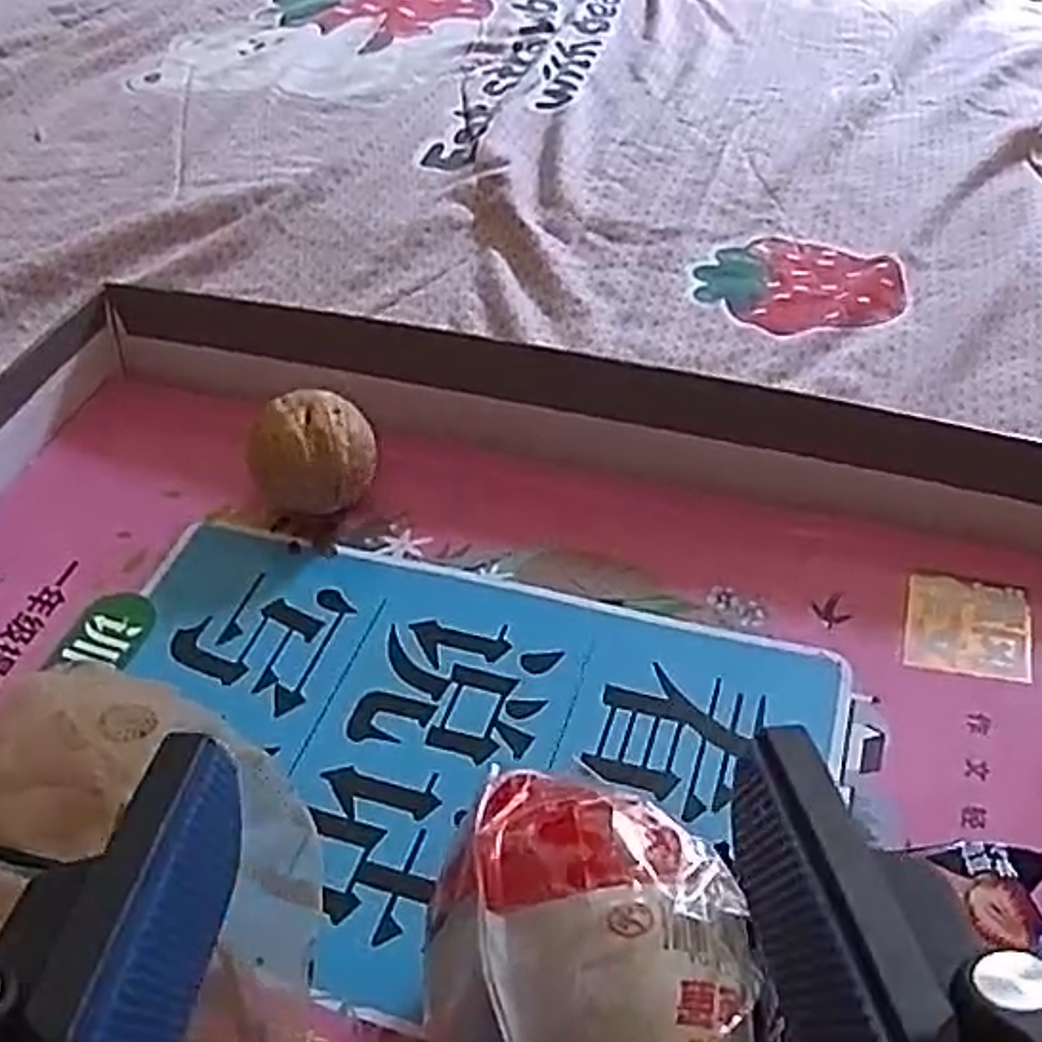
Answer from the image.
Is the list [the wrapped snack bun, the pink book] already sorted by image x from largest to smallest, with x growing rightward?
yes

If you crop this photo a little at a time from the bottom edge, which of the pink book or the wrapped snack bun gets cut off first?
the wrapped snack bun

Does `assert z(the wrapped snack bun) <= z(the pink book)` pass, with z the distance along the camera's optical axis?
yes

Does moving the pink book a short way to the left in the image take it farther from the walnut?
yes

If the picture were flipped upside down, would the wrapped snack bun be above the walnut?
yes

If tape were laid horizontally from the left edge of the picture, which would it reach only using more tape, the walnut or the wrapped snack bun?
the wrapped snack bun

